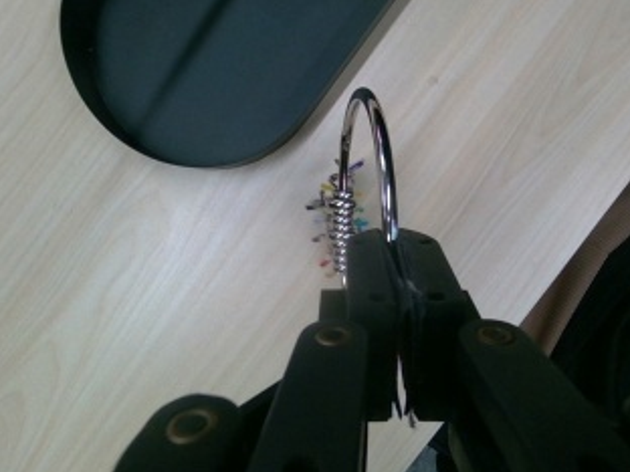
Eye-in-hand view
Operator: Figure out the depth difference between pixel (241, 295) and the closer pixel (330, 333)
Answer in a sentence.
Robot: From the camera, pixel (241, 295) is more distant than pixel (330, 333) by 22.8 centimeters.
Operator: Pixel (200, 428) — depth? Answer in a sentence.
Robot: From where the picture was taken, pixel (200, 428) is about 5.6 centimeters away.
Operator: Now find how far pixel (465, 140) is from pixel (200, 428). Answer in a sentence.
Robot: The distance separating pixel (200, 428) and pixel (465, 140) is roughly 27.3 centimeters.
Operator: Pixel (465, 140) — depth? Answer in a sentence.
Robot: The image puts pixel (465, 140) at a depth of 28.7 centimeters.
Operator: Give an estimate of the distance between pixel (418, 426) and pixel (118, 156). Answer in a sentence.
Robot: Going straight from pixel (418, 426) to pixel (118, 156) covers 27.2 centimeters.
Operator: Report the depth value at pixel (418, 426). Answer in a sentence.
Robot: The image puts pixel (418, 426) at a depth of 30.0 centimeters.
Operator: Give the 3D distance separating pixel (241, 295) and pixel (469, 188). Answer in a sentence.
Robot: Going straight from pixel (241, 295) to pixel (469, 188) covers 17.0 centimeters.
